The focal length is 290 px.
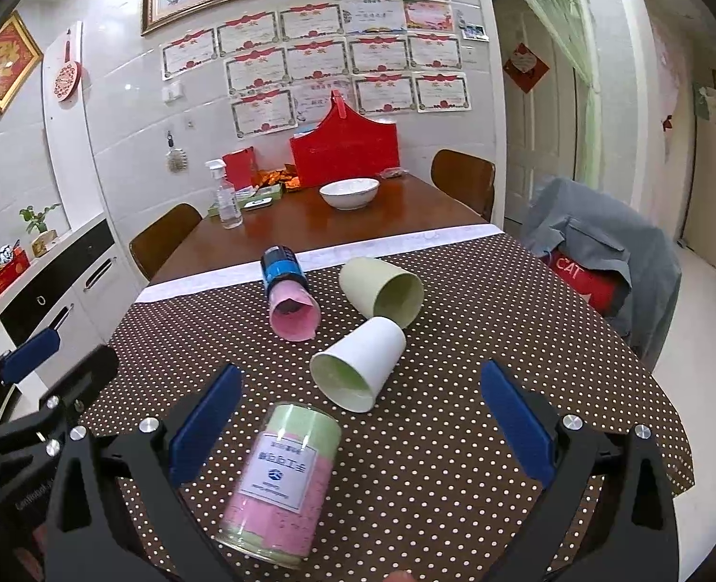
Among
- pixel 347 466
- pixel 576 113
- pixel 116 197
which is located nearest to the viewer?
pixel 347 466

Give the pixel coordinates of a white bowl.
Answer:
(350, 193)

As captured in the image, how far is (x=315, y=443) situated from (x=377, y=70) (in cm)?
135.6

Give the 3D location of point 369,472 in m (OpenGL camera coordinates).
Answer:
(0.009, -0.161, -0.224)

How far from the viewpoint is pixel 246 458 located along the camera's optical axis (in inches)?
9.57

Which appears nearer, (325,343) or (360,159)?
(325,343)

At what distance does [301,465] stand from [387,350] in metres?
0.141

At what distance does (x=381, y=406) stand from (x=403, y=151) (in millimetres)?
1235

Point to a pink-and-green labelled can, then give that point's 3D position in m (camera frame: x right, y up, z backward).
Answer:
[283, 480], at (-0.051, -0.130, -0.166)

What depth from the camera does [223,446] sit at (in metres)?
0.254

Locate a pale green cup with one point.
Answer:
(383,290)

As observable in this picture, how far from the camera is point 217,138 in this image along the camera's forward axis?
106.6 cm

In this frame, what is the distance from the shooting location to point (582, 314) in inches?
12.76

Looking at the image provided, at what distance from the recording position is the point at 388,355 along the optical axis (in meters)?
0.282

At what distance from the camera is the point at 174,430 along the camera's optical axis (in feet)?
0.217

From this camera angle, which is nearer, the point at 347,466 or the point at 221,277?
the point at 347,466

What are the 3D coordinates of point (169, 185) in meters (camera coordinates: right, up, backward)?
(-0.907, 0.496, -1.128)

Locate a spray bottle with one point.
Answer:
[226,195]

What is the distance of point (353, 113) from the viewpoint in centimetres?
93.4

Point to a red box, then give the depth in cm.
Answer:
[345,148], 101.2 cm

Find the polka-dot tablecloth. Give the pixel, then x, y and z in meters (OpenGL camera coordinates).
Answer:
(430, 438), at (0.067, -0.138, -0.244)

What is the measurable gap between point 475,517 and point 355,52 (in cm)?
144.4

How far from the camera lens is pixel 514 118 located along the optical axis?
1.784 metres
